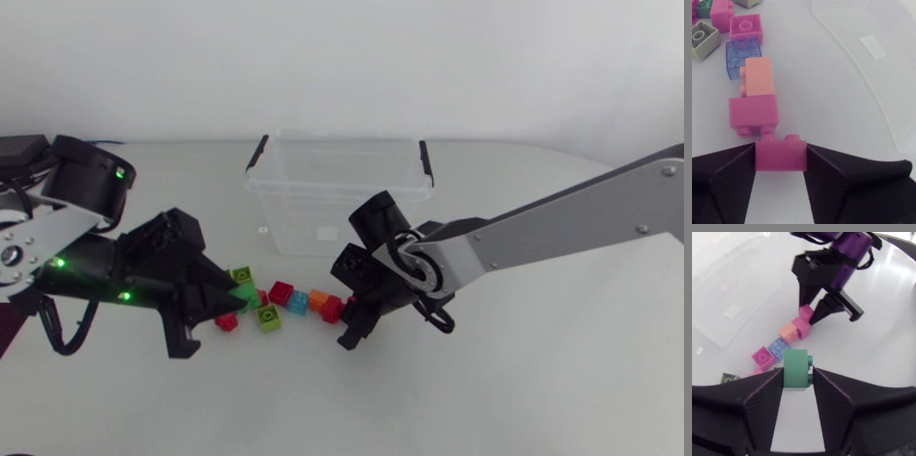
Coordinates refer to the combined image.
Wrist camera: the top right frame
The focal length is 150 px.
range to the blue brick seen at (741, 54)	11.2 centimeters
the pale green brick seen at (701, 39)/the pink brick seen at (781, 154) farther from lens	The pale green brick
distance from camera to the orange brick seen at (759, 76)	9.7 centimeters
